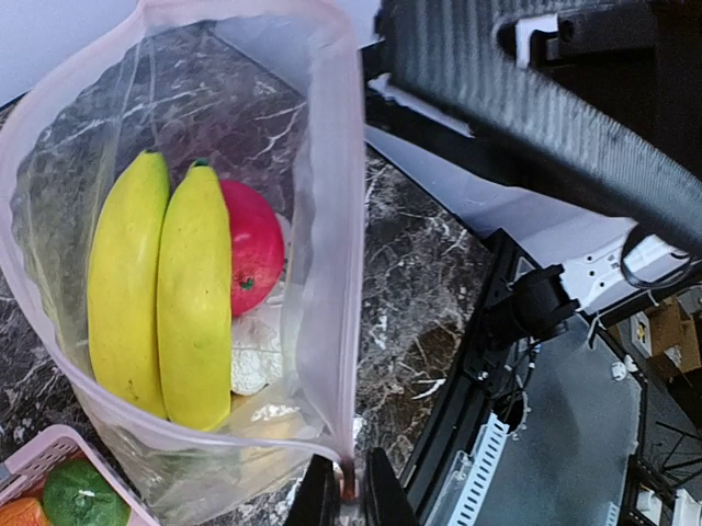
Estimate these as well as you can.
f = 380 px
For my depth test, please say which of the surface at (31, 378) and the surface at (145, 126) is the farther object.
1: the surface at (31, 378)
2: the surface at (145, 126)
Answer: 2
For my depth test, please say which of the surface at (538, 395) and the surface at (184, 148) is the farther object.
1: the surface at (184, 148)
2: the surface at (538, 395)
Answer: 2
For my depth test, please say which of the surface at (476, 426) and the surface at (493, 270) is the farther object.
1: the surface at (476, 426)
2: the surface at (493, 270)
Answer: 2
depth from camera for the surface at (418, 450)
1: 0.388 metres
2: 0.213 metres
3: 0.064 metres
4: 0.117 metres
Answer: 1
Distance of the surface at (31, 378) relative to the surface at (538, 395)?
1: 0.649 metres
2: 1.014 metres
3: 1.585 metres
Answer: 1
